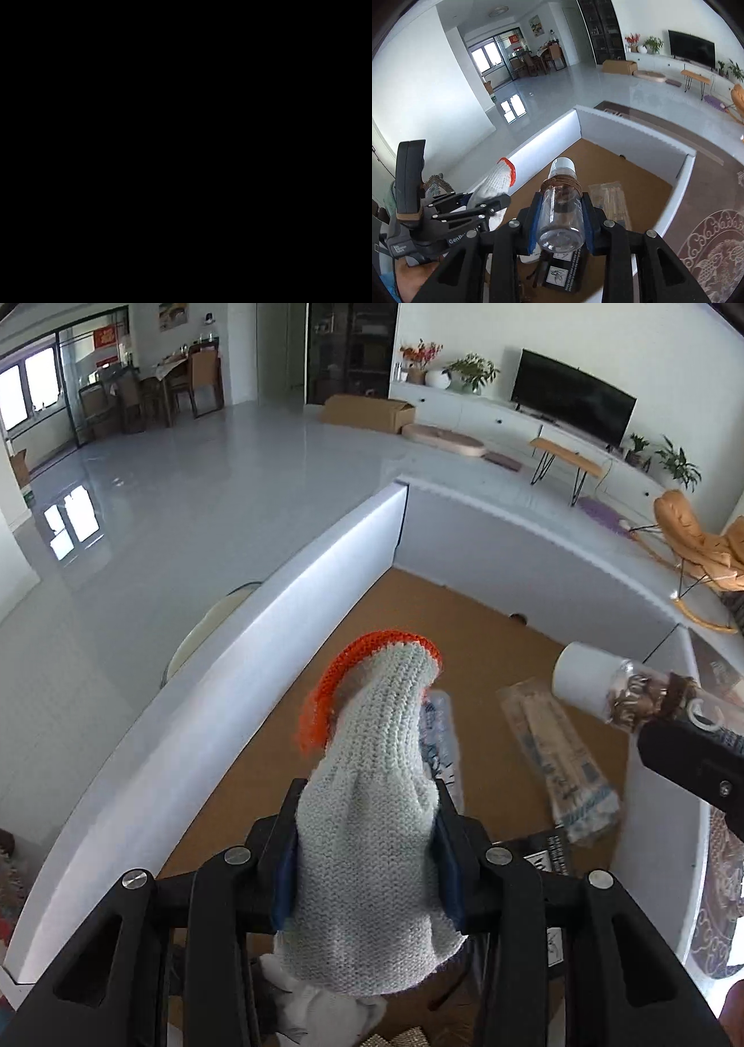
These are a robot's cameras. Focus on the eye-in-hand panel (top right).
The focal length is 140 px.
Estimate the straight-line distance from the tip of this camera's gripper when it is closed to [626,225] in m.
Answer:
0.176

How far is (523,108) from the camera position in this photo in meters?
2.139

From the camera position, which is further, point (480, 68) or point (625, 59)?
point (480, 68)

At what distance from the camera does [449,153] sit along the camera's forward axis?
1.530 meters

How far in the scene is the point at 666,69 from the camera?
1566mm

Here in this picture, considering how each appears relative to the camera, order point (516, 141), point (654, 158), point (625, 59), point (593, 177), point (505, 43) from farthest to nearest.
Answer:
point (505, 43) → point (625, 59) → point (516, 141) → point (593, 177) → point (654, 158)

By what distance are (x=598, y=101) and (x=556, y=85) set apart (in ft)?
3.917

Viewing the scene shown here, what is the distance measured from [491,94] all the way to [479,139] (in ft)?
5.877

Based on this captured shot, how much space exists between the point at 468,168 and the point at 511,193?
1554 mm

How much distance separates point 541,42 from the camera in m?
3.349

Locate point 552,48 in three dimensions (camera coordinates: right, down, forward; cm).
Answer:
(-21.6, -285.3, 299.5)

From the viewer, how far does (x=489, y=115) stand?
2478 millimetres

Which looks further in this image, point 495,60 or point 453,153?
point 495,60

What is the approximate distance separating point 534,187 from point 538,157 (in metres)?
0.075

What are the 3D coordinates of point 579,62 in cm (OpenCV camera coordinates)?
(56.7, -273.9, 351.8)

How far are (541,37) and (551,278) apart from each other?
4929 millimetres

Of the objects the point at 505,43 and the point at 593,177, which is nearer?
the point at 593,177

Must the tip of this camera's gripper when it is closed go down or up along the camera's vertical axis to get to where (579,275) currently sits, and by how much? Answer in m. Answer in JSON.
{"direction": "down", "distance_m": 0.152}

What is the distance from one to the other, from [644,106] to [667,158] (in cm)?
151.5

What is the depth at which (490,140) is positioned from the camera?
178.2 cm

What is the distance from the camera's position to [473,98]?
1.497m

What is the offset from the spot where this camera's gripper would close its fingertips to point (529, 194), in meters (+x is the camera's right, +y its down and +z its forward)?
(-0.075, 0.054, 0.200)

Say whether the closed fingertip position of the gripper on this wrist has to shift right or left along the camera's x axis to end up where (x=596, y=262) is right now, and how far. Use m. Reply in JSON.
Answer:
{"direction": "right", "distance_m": 0.063}

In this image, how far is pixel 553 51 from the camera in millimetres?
3059

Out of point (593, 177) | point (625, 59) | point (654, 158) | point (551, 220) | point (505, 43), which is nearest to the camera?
point (551, 220)

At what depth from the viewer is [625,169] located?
304 mm

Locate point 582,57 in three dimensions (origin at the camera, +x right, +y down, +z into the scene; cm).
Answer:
(65.2, -289.7, 339.1)
